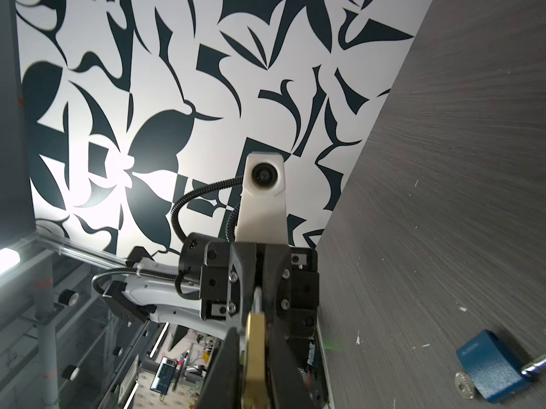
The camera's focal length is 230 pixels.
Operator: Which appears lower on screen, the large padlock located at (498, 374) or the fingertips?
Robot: the large padlock located at (498, 374)
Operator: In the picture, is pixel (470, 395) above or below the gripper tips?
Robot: below
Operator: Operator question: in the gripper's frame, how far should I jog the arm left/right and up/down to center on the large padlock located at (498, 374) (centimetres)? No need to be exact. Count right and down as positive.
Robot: [19, 10]
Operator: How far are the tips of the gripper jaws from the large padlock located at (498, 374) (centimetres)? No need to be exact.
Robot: 22
